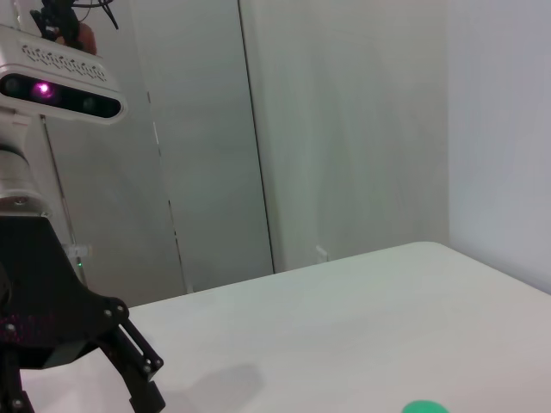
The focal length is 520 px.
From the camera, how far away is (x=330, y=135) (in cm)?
142.4

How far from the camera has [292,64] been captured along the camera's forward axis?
1.570 m

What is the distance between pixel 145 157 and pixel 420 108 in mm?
1215

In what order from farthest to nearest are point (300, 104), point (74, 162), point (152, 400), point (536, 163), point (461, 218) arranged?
point (74, 162), point (300, 104), point (461, 218), point (536, 163), point (152, 400)

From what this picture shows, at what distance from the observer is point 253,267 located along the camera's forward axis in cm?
219.0

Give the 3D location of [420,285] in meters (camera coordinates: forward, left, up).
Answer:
(0.635, -0.169, -0.094)

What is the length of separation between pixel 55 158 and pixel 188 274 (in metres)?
0.666

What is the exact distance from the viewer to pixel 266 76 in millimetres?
1795

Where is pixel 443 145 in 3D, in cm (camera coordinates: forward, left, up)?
(96.5, -29.9, 11.5)

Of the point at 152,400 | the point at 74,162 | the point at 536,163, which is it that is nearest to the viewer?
the point at 152,400

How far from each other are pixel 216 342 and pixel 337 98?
0.919 m

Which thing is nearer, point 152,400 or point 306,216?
point 152,400

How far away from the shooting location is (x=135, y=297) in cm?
207.2

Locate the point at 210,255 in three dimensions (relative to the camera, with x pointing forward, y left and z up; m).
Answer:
(2.121, 0.288, -0.192)

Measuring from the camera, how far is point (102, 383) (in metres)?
0.503

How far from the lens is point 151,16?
1835 millimetres

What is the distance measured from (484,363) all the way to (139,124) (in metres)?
1.666

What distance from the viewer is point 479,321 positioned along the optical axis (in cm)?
53.8

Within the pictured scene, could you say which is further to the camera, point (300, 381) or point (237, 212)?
point (237, 212)

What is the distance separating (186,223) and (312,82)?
85.9cm

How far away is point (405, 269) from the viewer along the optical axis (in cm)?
68.2

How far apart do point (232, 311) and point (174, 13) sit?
1.509 m

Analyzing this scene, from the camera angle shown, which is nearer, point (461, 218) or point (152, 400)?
point (152, 400)
